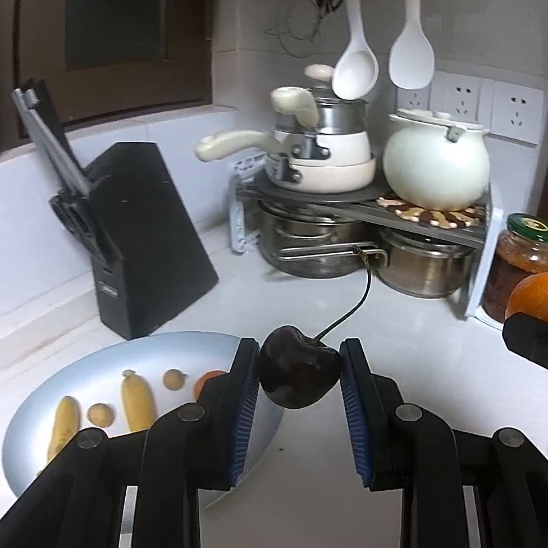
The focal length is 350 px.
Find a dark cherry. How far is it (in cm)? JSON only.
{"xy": [298, 369], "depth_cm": 10.7}
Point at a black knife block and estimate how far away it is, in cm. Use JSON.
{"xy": [151, 268], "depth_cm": 39.1}
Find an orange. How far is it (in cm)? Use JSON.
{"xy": [544, 296], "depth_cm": 13.2}
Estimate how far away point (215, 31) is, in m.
0.516
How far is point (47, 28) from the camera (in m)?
0.295
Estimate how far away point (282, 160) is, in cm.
48.5
